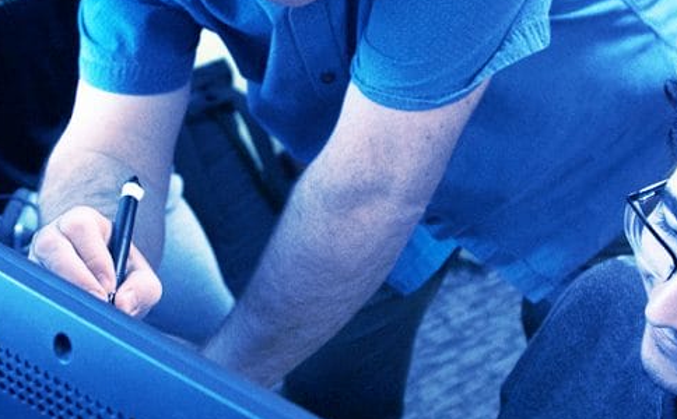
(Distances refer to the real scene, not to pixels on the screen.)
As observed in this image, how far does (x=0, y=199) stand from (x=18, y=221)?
0.20 m

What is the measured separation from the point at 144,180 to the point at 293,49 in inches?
8.3

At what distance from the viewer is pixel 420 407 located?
2.37 meters

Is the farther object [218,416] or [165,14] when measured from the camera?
[165,14]

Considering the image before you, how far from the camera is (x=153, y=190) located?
1.30 metres

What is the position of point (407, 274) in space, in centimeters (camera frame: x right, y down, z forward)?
(9, 8, 155)

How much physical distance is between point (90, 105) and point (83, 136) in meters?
0.04

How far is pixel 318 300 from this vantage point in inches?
43.5

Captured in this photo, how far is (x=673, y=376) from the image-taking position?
0.98 m

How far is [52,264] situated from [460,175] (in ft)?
1.78

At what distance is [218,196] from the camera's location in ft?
6.97

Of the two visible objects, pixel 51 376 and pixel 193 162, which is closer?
pixel 51 376

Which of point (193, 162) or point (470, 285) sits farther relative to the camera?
point (470, 285)

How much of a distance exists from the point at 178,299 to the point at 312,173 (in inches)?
22.2

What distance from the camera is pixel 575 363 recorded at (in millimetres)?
1187

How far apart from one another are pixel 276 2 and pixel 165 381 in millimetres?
641

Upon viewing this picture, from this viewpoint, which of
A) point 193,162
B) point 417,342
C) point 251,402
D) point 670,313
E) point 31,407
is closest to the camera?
point 251,402

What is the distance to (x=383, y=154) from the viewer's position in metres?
1.05

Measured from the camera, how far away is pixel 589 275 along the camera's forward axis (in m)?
1.24

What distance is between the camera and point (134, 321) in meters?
0.55

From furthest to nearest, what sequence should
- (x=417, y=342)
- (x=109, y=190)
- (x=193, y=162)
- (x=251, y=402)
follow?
(x=417, y=342), (x=193, y=162), (x=109, y=190), (x=251, y=402)

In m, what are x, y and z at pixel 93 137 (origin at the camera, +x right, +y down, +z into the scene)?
(-0.26, -0.07, 1.28)

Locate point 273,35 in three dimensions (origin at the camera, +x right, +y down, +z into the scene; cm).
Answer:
(-7, -18, 124)
